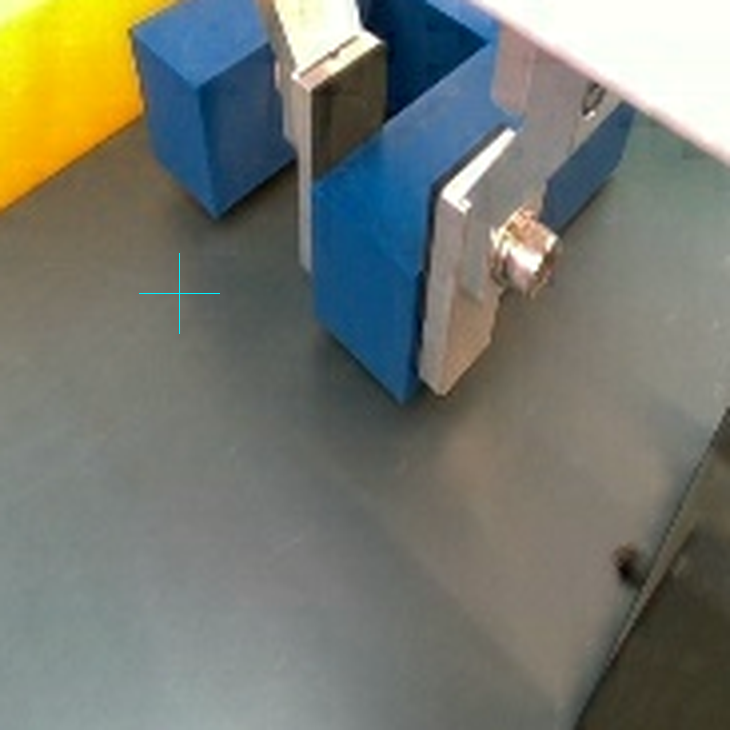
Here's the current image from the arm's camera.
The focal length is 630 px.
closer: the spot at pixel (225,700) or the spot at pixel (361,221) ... the spot at pixel (225,700)
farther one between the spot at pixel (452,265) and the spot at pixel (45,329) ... the spot at pixel (45,329)
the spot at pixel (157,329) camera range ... 163 mm
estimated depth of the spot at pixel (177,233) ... 182 mm
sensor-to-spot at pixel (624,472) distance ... 141 mm
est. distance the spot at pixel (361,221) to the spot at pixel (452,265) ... 25 mm
